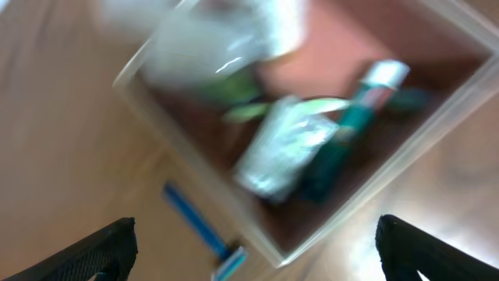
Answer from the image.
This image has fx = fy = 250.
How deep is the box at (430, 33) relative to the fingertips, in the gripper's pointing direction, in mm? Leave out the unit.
126

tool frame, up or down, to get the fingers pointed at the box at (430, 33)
up

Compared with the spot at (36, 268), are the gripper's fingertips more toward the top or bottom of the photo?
top

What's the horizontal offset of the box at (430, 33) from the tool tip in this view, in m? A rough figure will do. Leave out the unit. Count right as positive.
0.13

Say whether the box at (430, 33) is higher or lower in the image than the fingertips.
higher

